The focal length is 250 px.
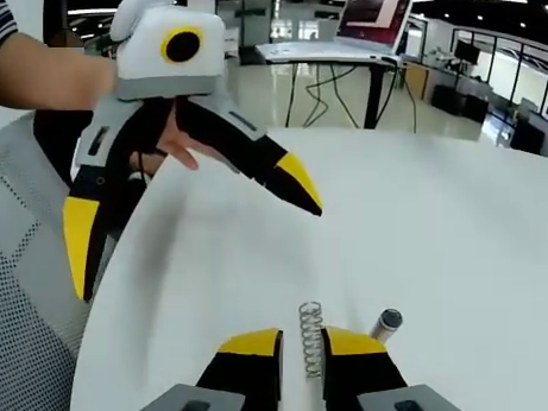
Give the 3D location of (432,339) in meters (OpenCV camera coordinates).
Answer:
(0.113, 0.096, 0.136)

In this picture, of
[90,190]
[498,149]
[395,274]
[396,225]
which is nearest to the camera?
[90,190]

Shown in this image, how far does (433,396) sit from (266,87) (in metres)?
4.230

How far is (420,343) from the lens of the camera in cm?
13.5

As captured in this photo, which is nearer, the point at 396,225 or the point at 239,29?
the point at 396,225

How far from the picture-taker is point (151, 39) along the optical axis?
0.115 meters

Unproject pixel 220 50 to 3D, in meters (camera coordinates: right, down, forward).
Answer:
(-0.038, -0.107, 0.147)

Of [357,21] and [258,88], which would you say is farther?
[258,88]

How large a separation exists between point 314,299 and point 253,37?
5675 mm

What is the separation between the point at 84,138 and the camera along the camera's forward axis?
0.383 feet

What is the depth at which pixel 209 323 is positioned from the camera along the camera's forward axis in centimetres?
16.0

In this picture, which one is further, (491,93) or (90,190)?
(491,93)

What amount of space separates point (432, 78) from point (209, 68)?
5.119 meters

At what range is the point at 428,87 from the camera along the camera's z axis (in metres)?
3.729

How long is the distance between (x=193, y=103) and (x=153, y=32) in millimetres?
66

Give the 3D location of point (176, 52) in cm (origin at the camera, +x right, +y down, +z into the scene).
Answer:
(-6.3, -9.6, 12.9)

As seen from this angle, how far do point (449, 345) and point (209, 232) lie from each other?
0.231 meters

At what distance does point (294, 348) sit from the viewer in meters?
0.144

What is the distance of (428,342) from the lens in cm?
13.4

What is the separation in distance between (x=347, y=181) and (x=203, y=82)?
0.210m

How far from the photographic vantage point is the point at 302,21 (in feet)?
13.725

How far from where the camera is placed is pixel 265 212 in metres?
0.259

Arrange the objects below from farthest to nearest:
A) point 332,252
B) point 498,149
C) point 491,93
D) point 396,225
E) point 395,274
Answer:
point 491,93
point 498,149
point 396,225
point 332,252
point 395,274
